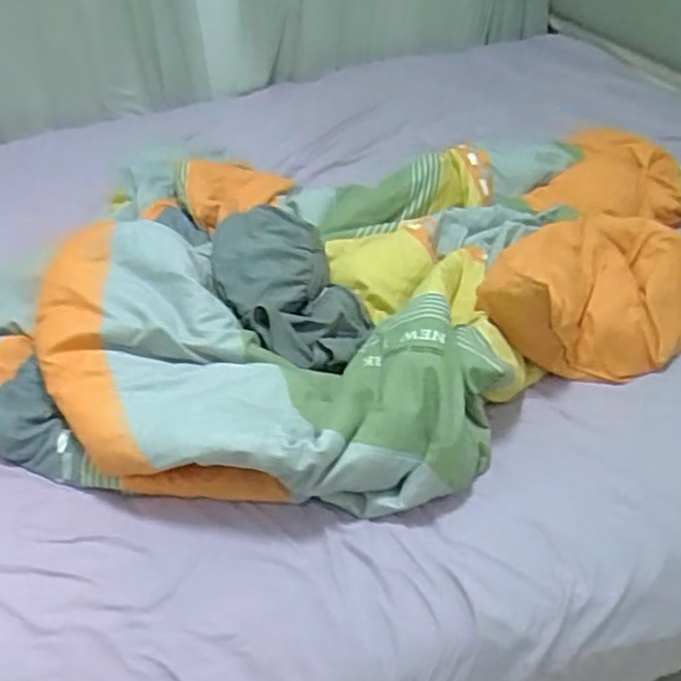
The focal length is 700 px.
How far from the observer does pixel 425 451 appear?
91.6cm

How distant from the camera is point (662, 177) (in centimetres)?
151.4

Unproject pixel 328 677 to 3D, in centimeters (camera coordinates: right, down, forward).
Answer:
(-1.5, 38.6, 81.3)

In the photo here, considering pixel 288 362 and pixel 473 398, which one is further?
pixel 288 362

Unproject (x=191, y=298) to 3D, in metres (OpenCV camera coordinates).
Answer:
(-0.232, -0.065, 1.079)

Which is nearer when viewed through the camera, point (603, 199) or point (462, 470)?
point (462, 470)

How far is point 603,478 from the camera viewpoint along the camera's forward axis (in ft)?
3.298

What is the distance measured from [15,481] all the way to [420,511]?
0.581 meters

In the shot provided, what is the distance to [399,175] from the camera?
1396 millimetres

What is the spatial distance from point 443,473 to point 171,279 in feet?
1.673

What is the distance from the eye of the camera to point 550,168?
1.497 metres

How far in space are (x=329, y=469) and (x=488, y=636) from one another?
0.892 feet

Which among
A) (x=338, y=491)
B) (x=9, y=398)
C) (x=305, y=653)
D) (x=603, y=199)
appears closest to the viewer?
(x=305, y=653)

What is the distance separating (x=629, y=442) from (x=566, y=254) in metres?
0.301

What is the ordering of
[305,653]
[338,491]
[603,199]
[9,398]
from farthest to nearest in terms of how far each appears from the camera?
[603,199] → [9,398] → [338,491] → [305,653]

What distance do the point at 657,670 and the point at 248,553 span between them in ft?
1.857

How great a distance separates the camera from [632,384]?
1135 millimetres

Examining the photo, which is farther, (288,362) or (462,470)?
(288,362)

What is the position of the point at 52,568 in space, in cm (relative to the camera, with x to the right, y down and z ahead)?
(-36.9, 29.2, 88.4)

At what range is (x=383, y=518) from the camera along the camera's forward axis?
939 millimetres

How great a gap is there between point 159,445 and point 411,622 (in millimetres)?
375

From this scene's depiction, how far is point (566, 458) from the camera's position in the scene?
103.4 cm

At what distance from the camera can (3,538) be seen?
921 millimetres
